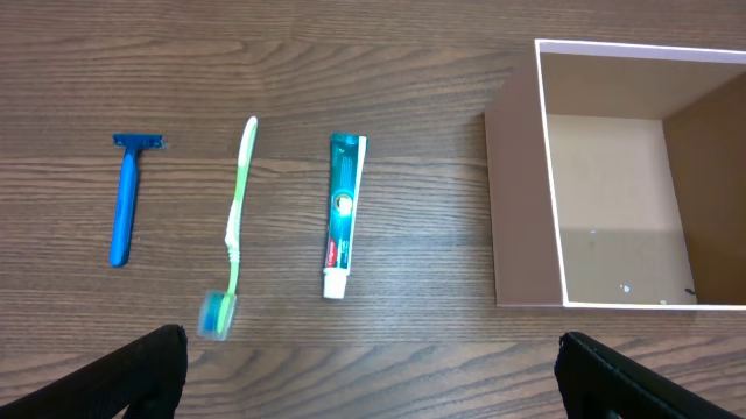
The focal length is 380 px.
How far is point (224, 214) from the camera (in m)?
0.321
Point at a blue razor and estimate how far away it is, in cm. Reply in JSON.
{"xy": [135, 141], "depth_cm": 32.0}
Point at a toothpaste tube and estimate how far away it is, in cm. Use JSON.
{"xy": [347, 143], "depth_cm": 33.8}
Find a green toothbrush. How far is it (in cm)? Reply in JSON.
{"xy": [218, 306], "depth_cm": 29.0}
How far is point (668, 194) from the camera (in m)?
0.357
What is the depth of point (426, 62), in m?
0.374
